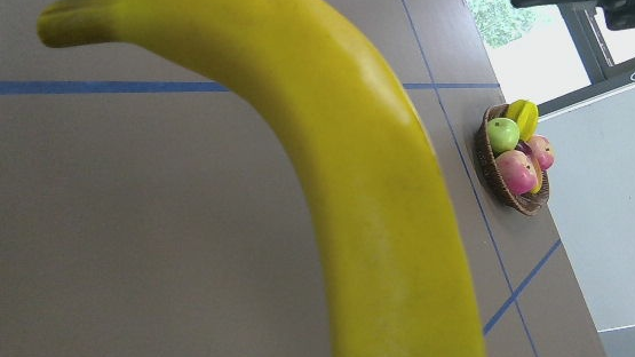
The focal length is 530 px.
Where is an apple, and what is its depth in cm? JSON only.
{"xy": [501, 129], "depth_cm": 103.8}
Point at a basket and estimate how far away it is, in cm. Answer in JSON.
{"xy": [528, 204], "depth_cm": 107.5}
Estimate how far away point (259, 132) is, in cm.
56.3
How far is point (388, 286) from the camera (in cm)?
13.6
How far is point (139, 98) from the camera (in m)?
0.456
